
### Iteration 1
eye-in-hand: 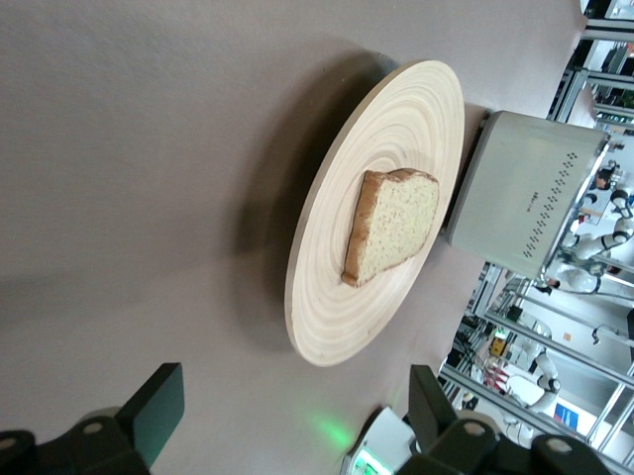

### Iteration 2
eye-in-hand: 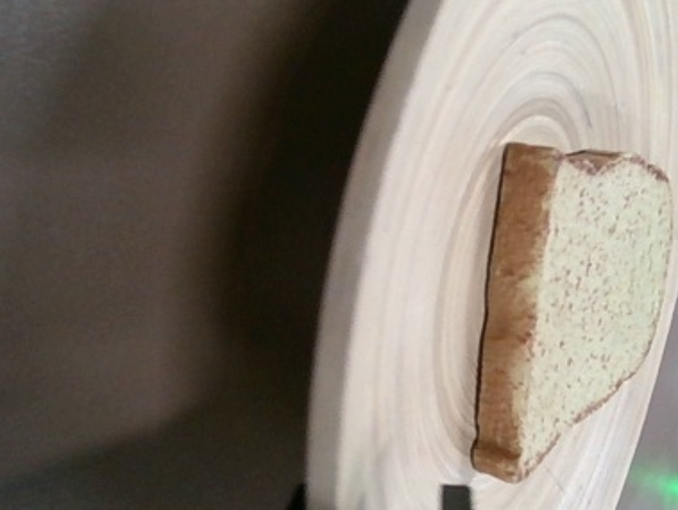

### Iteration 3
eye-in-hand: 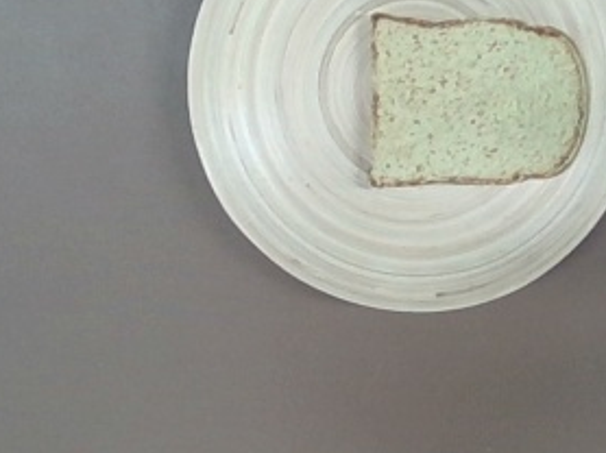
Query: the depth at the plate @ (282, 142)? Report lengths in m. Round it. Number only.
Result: 0.60
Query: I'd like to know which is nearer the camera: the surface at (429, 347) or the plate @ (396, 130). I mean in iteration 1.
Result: plate @ (396, 130)
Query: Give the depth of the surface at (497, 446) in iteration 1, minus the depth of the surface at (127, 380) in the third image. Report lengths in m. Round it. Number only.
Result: -0.56
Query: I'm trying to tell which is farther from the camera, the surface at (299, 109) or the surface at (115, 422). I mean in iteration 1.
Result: surface at (299, 109)
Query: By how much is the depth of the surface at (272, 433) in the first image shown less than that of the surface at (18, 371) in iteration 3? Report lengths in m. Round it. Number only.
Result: 0.22
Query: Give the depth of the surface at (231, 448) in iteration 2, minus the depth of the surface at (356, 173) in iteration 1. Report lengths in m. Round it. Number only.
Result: -0.16
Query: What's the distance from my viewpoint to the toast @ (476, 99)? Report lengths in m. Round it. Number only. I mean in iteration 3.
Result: 0.56
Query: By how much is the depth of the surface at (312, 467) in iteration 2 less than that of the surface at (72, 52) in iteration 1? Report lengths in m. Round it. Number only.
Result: 0.03
